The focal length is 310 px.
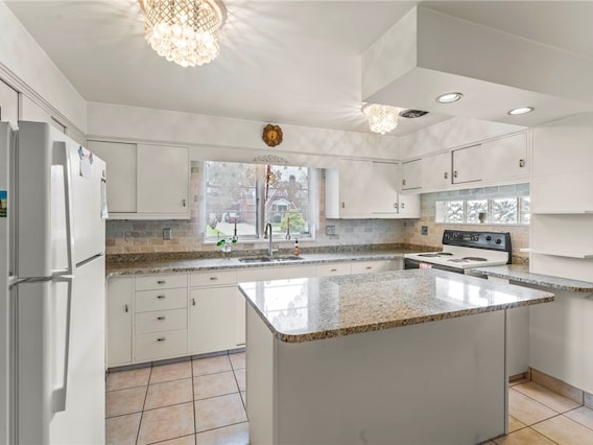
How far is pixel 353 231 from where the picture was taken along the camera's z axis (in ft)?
13.9

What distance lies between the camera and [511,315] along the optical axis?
2526 mm

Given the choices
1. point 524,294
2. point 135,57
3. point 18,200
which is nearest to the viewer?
point 18,200

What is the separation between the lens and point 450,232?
3.69m

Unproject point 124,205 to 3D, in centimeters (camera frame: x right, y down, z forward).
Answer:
(-164, -16, 296)

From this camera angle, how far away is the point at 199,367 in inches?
111

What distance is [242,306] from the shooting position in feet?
10.1

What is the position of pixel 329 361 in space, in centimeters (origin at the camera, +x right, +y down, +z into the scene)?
(15, 65, 147)

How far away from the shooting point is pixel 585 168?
223cm

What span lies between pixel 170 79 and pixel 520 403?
138 inches

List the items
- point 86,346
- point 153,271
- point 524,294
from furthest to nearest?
point 153,271 → point 524,294 → point 86,346

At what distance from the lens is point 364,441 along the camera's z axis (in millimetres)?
1552

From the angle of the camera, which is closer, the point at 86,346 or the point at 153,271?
the point at 86,346

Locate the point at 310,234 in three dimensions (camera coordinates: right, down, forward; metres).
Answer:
(0.18, 0.16, 4.05)

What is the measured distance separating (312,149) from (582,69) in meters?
2.30

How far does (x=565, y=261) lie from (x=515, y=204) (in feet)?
2.82

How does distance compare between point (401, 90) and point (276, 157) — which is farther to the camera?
point (276, 157)

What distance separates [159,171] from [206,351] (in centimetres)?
180

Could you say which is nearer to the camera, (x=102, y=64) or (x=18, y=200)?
(x=18, y=200)

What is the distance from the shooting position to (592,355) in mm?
2198

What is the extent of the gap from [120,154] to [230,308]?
71.2 inches

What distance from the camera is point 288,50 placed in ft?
6.37

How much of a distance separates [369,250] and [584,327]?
231 centimetres
